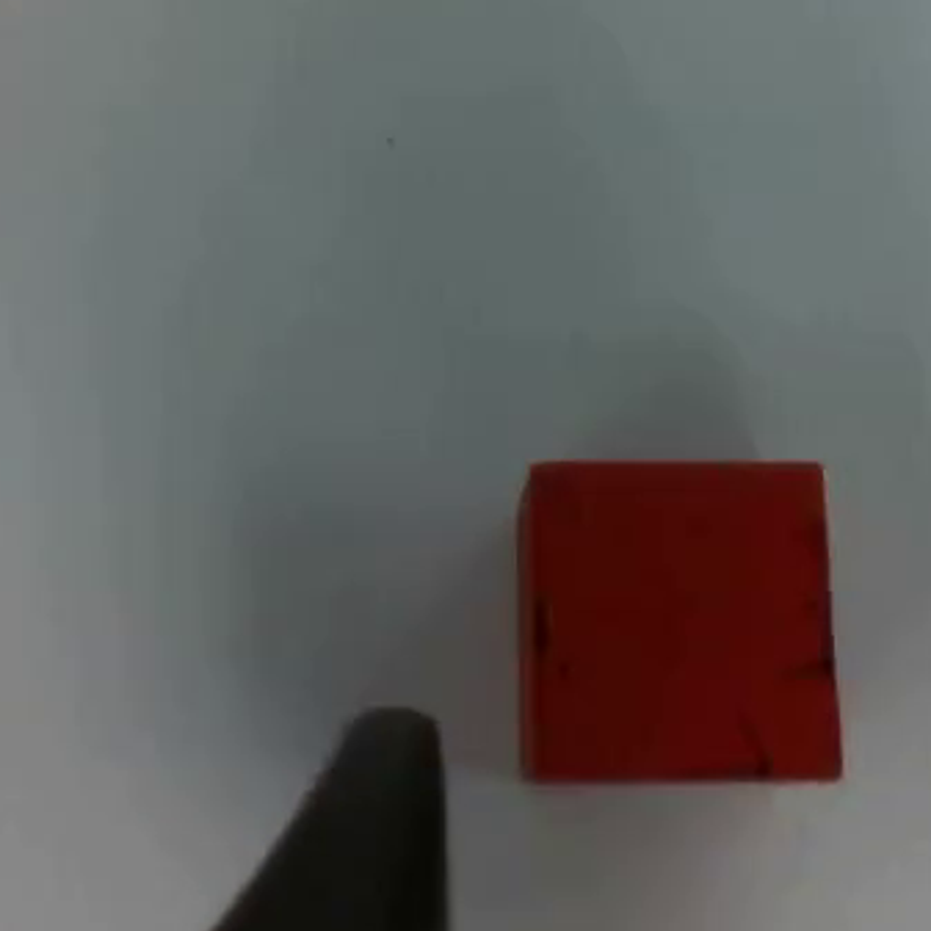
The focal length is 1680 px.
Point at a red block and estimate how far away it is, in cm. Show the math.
Position in the image: (675, 620)
Edge pixels: (679, 462), (679, 783)
Size in the image = 783 - 462 = 321 px
Actual size ~ 5.0 cm
Distance from the camera = focal length * actual size / size in the image = 1680 * 5.0 / 321 = 26.2 cm
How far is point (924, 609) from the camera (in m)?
0.314
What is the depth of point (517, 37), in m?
0.346
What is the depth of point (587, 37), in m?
0.347
